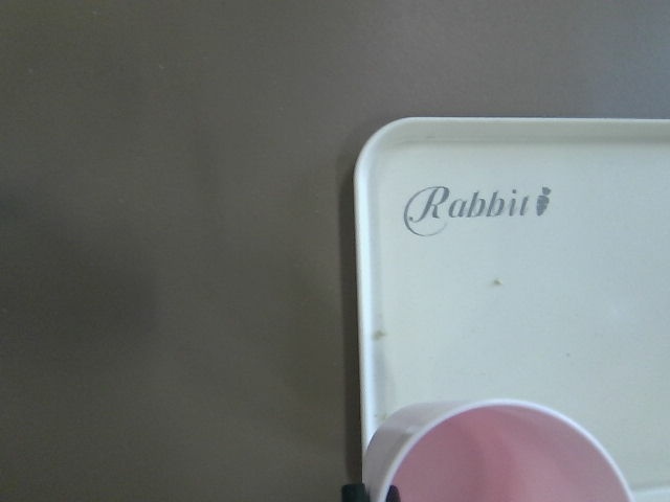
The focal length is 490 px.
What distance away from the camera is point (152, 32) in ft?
0.833

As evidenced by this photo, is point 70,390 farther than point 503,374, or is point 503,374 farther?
point 503,374

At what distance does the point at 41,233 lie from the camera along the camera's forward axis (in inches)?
9.38

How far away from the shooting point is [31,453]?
0.755 feet

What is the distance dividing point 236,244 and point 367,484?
0.431ft

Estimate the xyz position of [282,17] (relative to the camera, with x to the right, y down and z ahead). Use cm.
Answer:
(-2.9, -12.9, 26.5)

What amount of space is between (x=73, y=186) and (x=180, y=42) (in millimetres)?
93

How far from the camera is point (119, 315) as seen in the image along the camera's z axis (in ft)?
0.790

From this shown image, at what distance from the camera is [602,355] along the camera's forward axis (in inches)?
10.89

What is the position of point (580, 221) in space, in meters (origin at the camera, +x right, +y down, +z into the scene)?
(0.141, -0.019, 0.281)

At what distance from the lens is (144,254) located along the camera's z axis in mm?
245

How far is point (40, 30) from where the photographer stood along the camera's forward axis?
0.806 feet

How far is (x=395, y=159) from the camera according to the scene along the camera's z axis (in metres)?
0.266

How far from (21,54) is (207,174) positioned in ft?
0.359

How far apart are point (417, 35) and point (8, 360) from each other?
272 millimetres

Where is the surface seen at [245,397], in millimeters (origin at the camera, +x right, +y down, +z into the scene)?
(-46, 73, 247)

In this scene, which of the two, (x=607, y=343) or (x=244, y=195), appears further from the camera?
(x=607, y=343)

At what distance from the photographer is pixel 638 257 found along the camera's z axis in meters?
0.285

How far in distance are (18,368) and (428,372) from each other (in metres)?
0.204

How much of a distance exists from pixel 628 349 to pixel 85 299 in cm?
29.6

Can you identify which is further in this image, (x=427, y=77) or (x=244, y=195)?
(x=427, y=77)
